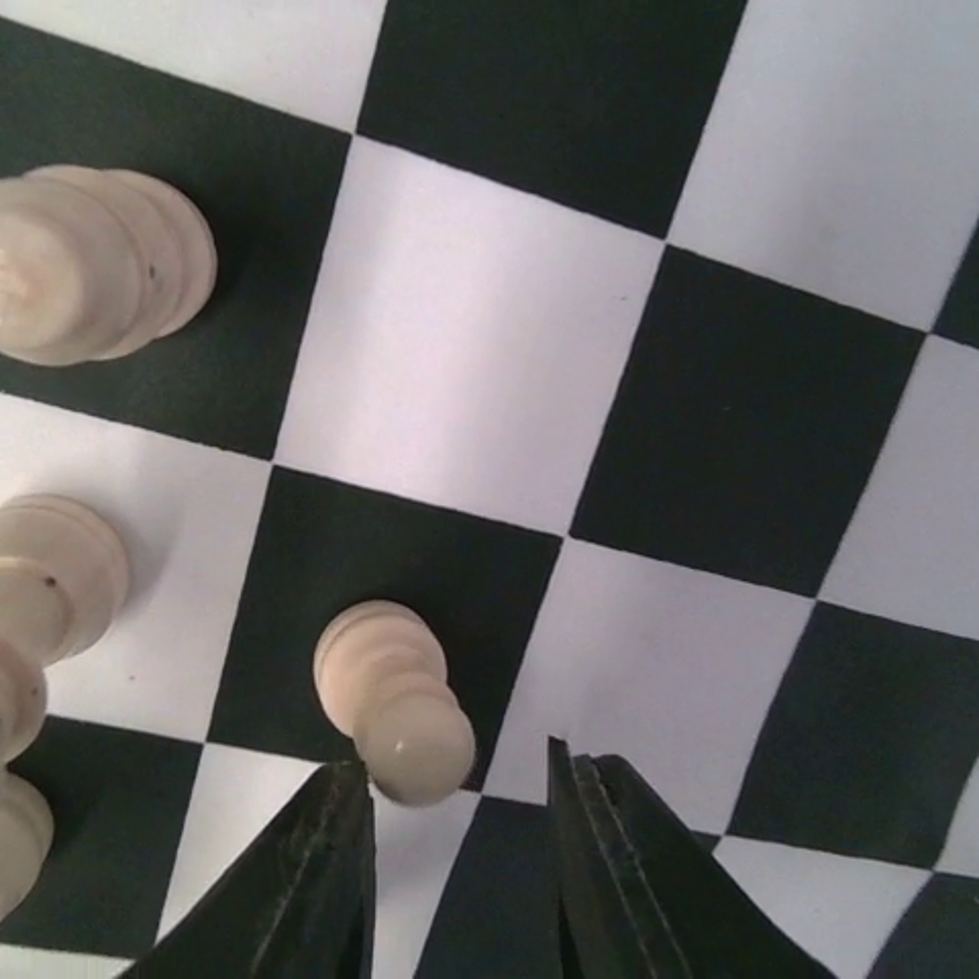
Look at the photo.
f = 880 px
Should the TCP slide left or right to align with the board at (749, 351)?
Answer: right
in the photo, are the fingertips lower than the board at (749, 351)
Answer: yes
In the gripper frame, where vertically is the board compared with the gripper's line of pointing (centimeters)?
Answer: up 4.2
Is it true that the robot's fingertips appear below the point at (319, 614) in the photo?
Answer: yes
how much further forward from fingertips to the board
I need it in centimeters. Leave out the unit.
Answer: 3.3
